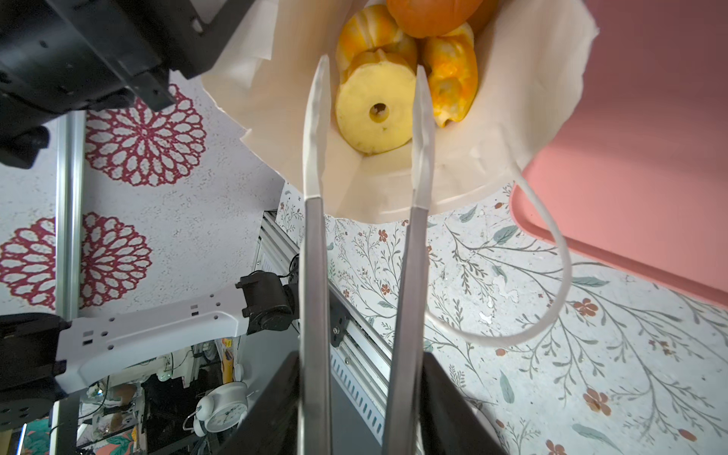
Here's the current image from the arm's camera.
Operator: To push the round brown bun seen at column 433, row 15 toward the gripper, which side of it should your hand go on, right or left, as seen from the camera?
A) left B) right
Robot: B
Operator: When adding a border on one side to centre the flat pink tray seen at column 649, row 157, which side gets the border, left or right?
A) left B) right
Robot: B
